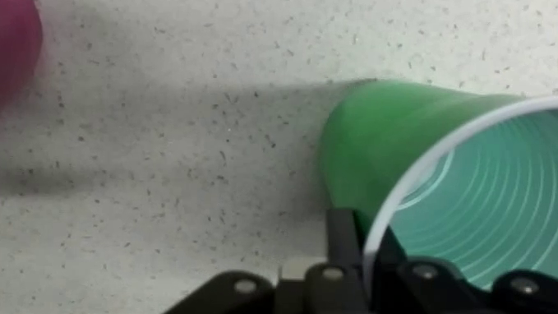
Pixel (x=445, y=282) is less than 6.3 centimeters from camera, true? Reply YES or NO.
NO
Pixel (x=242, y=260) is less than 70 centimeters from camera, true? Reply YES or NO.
YES
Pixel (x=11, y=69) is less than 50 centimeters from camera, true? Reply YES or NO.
YES
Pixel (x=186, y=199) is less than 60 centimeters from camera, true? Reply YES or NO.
YES
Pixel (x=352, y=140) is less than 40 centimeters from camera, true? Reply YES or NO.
YES
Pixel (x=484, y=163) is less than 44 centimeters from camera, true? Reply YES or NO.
YES
